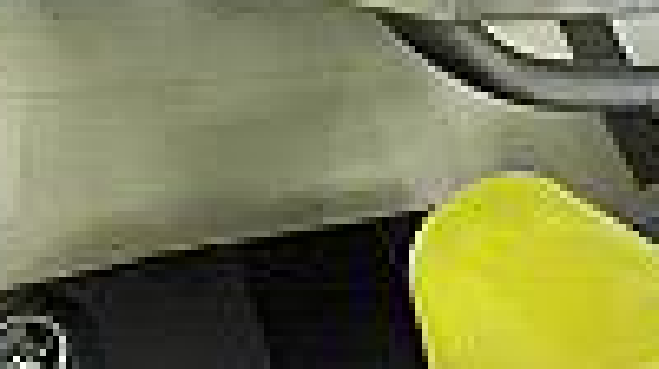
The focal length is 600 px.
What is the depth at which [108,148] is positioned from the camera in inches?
31.39

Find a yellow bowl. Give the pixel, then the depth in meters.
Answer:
(609,332), 0.119 meters

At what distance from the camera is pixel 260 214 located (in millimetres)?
859

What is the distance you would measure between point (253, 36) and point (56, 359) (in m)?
0.652

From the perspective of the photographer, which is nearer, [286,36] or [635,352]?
[635,352]

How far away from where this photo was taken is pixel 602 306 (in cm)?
12.6

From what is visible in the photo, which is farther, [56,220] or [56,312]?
[56,220]

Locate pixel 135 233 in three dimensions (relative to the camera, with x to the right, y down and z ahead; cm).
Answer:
(-24.8, 6.3, 77.3)

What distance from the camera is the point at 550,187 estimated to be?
182 mm

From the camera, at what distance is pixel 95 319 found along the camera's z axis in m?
0.455

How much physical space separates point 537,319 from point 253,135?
0.792m

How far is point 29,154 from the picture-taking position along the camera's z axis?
0.754 metres

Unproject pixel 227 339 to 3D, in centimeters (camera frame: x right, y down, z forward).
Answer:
(-8.1, 12.4, 48.4)

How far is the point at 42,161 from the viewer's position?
0.756 m

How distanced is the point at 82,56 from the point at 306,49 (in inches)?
13.96

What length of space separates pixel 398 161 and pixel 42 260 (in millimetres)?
554

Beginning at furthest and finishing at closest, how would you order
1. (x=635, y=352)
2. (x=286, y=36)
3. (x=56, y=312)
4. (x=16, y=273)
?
(x=286, y=36), (x=16, y=273), (x=56, y=312), (x=635, y=352)

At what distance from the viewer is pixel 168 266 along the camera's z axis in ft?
1.617
